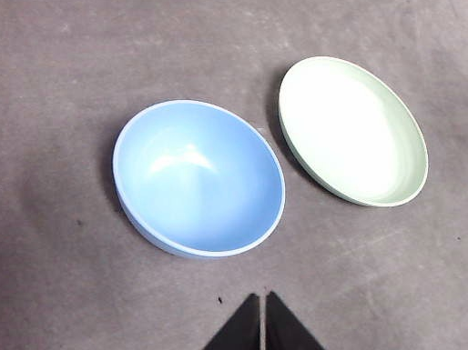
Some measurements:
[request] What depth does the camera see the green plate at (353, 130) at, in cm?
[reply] 50.1 centimeters
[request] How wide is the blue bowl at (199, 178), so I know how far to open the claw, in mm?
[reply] 139 millimeters
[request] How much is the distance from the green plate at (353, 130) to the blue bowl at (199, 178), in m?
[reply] 0.223 meters
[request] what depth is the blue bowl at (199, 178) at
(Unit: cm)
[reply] 36.8 centimeters
